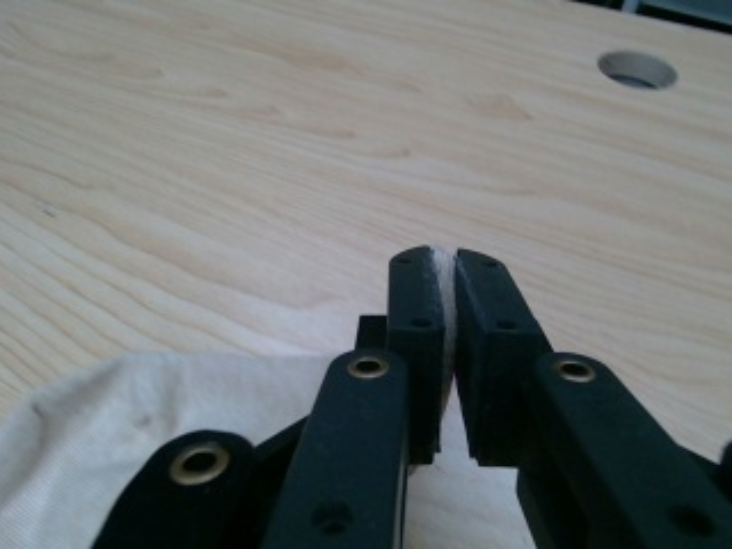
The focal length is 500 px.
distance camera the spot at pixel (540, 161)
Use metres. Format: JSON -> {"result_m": 0.244}
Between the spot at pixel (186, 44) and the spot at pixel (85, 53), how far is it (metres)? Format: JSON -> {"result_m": 0.060}
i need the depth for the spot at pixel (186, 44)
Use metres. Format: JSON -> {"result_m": 0.328}
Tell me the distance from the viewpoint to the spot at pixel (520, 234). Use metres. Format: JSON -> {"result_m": 0.212}
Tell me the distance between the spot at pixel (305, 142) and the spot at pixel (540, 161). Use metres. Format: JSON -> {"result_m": 0.120}
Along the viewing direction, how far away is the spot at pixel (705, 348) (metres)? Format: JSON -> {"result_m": 0.173}
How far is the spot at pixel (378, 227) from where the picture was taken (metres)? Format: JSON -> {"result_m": 0.217}
